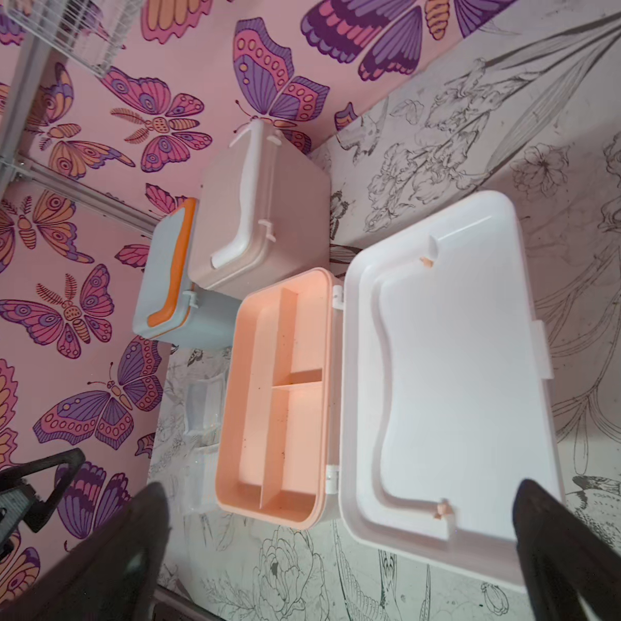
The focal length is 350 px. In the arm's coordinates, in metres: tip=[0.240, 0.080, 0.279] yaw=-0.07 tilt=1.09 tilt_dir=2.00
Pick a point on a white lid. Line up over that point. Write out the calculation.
White lid: at (448, 425)
Where the gripper would land: (569, 486)
Gap right in the picture ≈ -0.036 m
Gap up in the picture ≈ 0.036 m
Picture right, in the arm's axes = (cos(yaw), sin(yaw)) = (cos(-0.07), sin(-0.07)) = (0.998, -0.070)
Picture up, in the arm's axes = (-sin(yaw), cos(yaw)) = (0.070, 0.998)
Move = gap right × picture right + gap up × picture up = -0.036 × (0.998, -0.070) + 0.036 × (0.070, 0.998) = (-0.033, 0.038) m
New position = tip + move = (0.240, 0.080) + (-0.033, 0.038) = (0.207, 0.118) m
Distance to move = √((-0.033)² + 0.038²) = 0.050 m
Lined up already (within 0.02 m)? 0.050 ≥ 0.02, so no
